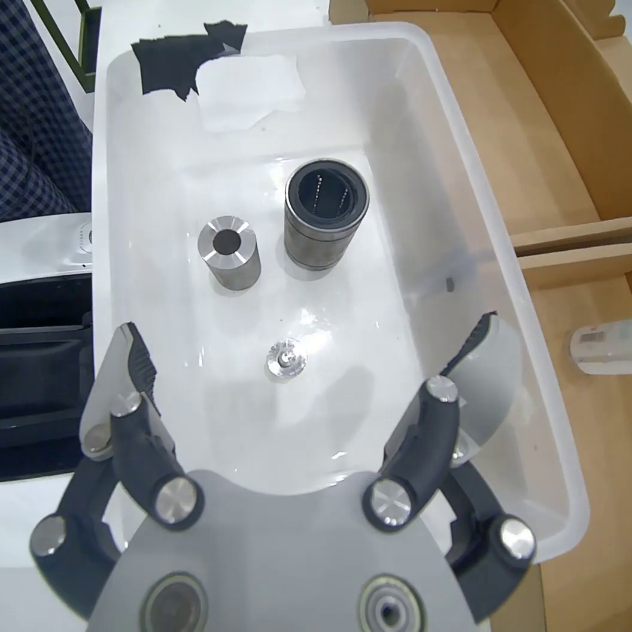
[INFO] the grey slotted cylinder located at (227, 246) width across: 4 centimetres
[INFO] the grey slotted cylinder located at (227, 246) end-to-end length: 5 centimetres
